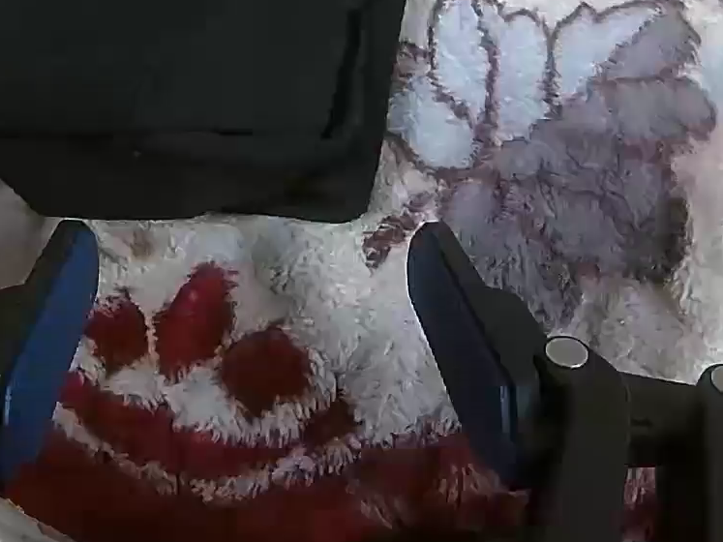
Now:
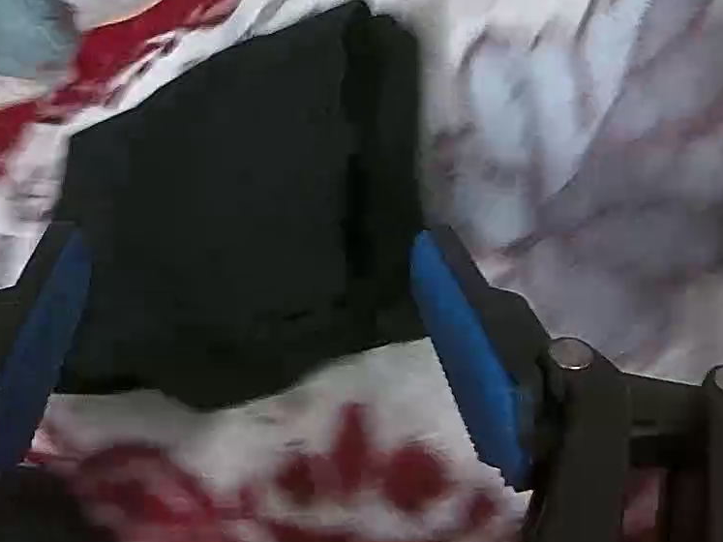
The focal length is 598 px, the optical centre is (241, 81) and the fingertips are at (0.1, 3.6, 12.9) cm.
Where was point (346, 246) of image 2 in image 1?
[333, 99]
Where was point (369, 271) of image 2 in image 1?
[335, 132]
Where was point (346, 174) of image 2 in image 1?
[347, 28]
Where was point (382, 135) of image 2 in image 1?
[377, 16]
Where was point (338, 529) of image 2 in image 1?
[151, 406]
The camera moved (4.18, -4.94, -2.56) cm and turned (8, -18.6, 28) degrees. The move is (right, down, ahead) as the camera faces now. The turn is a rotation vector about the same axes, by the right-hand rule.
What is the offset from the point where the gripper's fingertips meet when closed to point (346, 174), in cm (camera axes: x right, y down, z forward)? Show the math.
Match in image 1: (347, 28)
Lens distortion: small
Without the rotation = (347, 28) rotated by (-8, 18.6, -28) degrees = (535, 10)
Shift in x = 535 - 346 = 189 px
Pixels from centre = 535 - 241 = 294 px
Depth = (focal length × move right - pixels from centre × move ahead) / shift = (598 × 4.18 - 294 × (-2.56)) / 189 = (2499.64 - (-752.64)) / 189 = 3252.28 / 189 = 17.2 cm
Right of the camera = (x - centre x) × depth / focal length = (346 - 241) × 17.2 / 598 = 3.0 cm
Down from the camera = (y - centre y) × depth / focal length = (174 - 81) × 17.2 / 598 = 2.7 cm
From the fingertips = (right, down, depth) - fingertips = (3.0, 2.7, 17.2) - (0.1, 3.6, 12.9) = (2.9, -0.9, 4.3) cm
Would the fingertips close on that exact spot? no
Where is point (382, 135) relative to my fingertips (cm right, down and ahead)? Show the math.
Match in image 1: (377, 16)
Lens distortion: small
Without the rotation = (377, 16) rotated by (-8, 18.6, -28) degrees = (560, -19)
Shift in x = 560 - 382 = 178 px
Pixels from centre = 560 - 241 = 319 px
Depth = (focal length × move right - pixels from centre × move ahead) / shift = (598 × 4.18 - 319 × (-2.56)) / 178 = (2499.64 - (-816.64)) / 178 = 3316.28 / 178 = 18.6 cm
Right of the camera = (x - centre x) × depth / focal length = (382 - 241) × 18.6 / 598 = 4.4 cm
Down from the camera = (y - centre y) × depth / focal length = (135 - 81) × 18.6 / 598 = 1.7 cm
From the fingertips = (right, down, depth) - fingertips = (4.4, 1.7, 18.6) - (0.1, 3.6, 12.9) = (4.3, -1.9, 5.7) cm
Would the fingertips close on that exact spot? no
